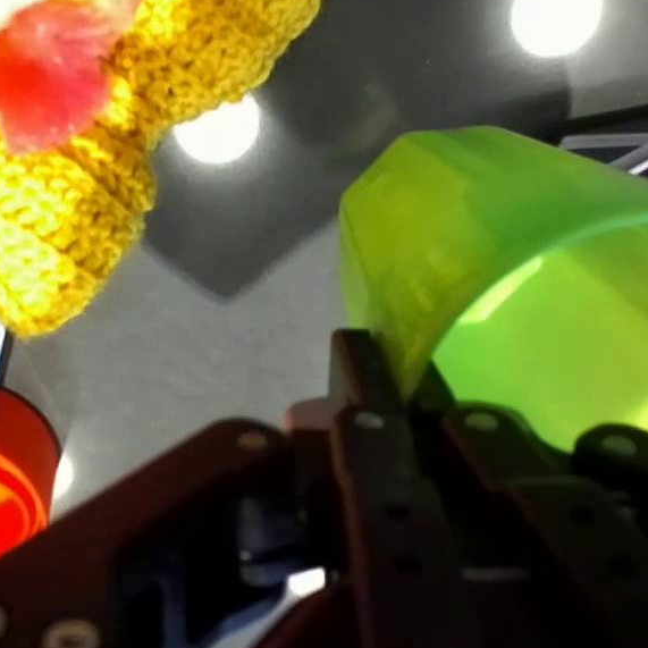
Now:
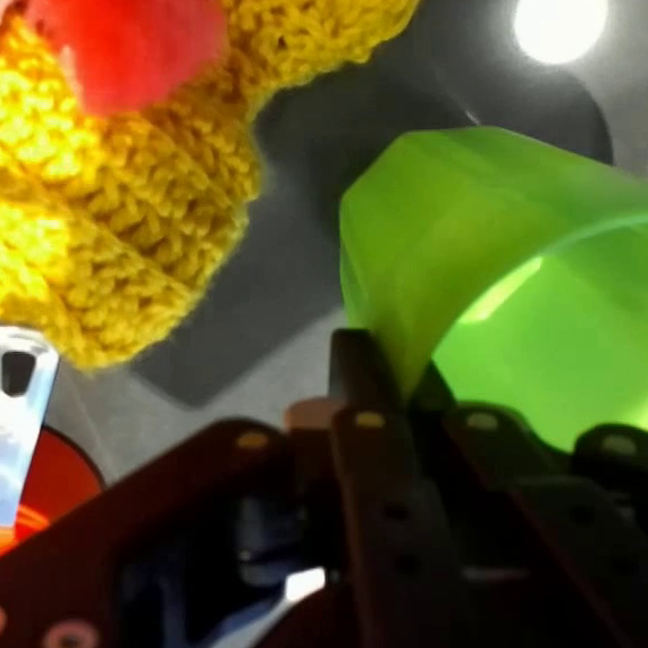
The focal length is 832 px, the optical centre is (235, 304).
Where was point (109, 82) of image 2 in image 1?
[24, 133]
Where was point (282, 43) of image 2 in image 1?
[170, 92]
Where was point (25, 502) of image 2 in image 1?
out of view
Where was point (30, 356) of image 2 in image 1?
out of view
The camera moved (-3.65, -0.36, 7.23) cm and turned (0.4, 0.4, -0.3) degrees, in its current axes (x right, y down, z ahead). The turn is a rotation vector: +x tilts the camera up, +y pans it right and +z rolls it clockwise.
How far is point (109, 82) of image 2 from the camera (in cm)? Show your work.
In image 1: (24, 133)
Lens distortion: small
With the camera's turn undone = (24, 133) rotated by (-0.4, -0.4, 0.3) degrees = (19, 138)
Disparity in x = 19 - 109 = -90 px
Pixels from centre = 19 - 235 = -216 px
Depth = (focal length × move right - pixels from centre × move ahead) / disparity = (832 × (-3.65) - (-216) × 7.23) / (-90) = (-3036.8 - (-1561.68)) / (-90) = -1475.12 / (-90) = 16.4 cm
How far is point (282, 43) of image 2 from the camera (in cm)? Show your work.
In image 1: (170, 92)
Lens distortion: small
With the camera's turn undone = (170, 92) rotated by (-0.4, -0.4, 0.3) degrees = (165, 98)
Disparity in x = 165 - 282 = -117 px
Pixels from centre = 165 - 235 = -70 px
Depth = (focal length × move right - pixels from centre × move ahead) / disparity = (832 × (-3.65) - (-70) × 7.23) / (-117) = (-3036.8 - (-506.1)) / (-117) = -2530.7 / (-117) = 21.6 cm
